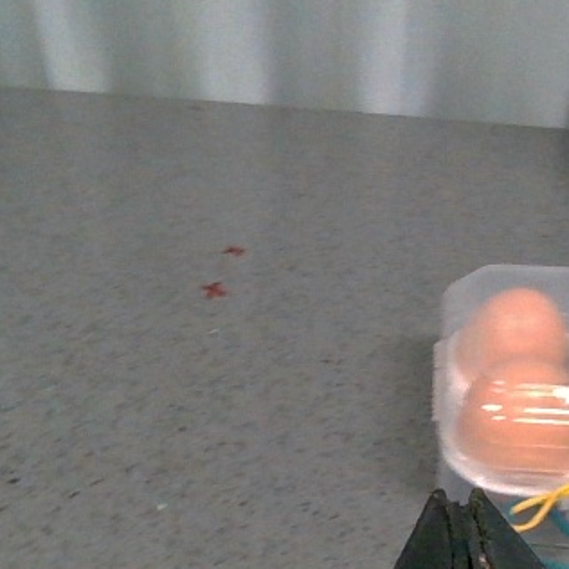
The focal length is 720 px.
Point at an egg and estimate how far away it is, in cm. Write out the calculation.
Pixel: (517, 425)
Edges: (518, 359), (518, 470)
Size in pixels = 470 - 359 = 111 px
Physical size ~ 3.7 cm
Depth = focal length * physical size / size in pixels = 720 * 3.7 / 111 = 24.0 cm
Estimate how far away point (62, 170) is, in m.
0.517
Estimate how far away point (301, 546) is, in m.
0.248
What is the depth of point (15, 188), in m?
0.484
